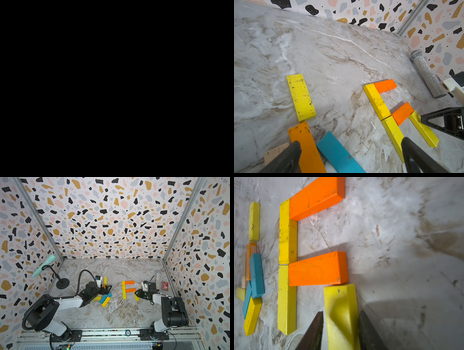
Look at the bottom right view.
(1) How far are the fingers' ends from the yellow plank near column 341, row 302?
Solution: 14 millimeters
